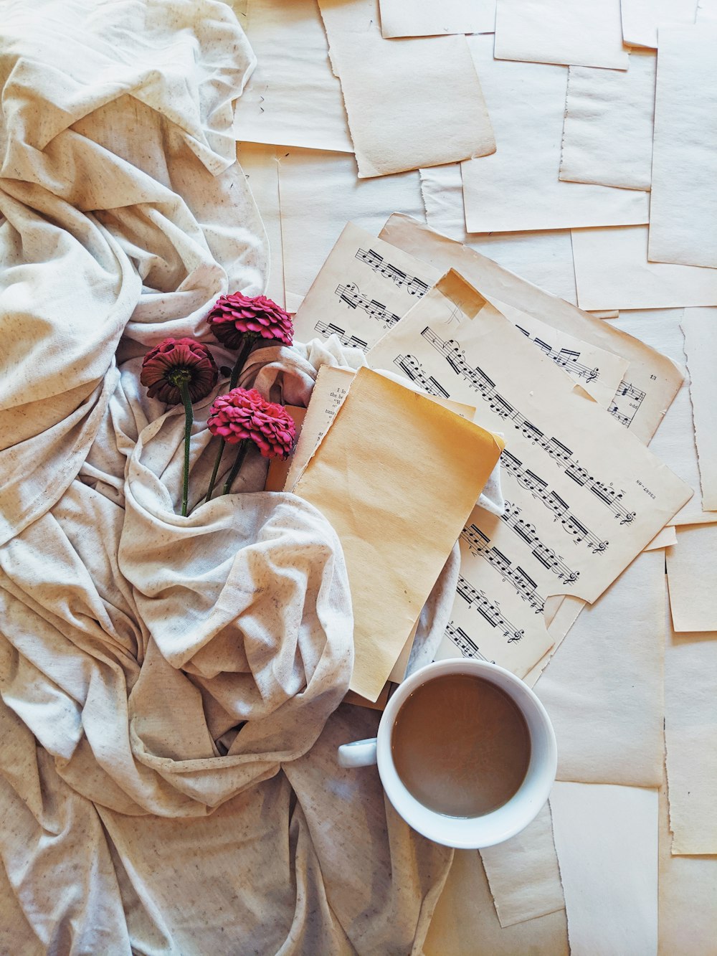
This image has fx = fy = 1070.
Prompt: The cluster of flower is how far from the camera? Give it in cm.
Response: The cluster of flower has a depth from the camera of 61.6 cm.

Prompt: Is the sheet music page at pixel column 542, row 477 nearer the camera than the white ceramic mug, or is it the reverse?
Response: In this photo, of the sheet music page at pixel column 542, row 477 and the white ceramic mug, the one closer to the camera is the white ceramic mug.

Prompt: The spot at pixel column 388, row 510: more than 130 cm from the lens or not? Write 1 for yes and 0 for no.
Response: 0

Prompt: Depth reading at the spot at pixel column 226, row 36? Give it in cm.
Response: The distance between the camera and the spot at pixel column 226, row 36 comes out to 71.3 cm.

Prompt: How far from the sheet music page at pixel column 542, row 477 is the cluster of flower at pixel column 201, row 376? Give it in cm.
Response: The distance separating the cluster of flower at pixel column 201, row 376 and the sheet music page at pixel column 542, row 477 is roughly 22.8 cm.

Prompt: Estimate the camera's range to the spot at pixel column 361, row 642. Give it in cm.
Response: The spot at pixel column 361, row 642 has a depth from the camera of 62.5 cm.

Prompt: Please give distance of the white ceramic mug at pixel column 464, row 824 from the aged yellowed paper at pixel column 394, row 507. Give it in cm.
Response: The estimated distance from the aged yellowed paper at pixel column 394, row 507 to the white ceramic mug at pixel column 464, row 824 is 18.5 cm.

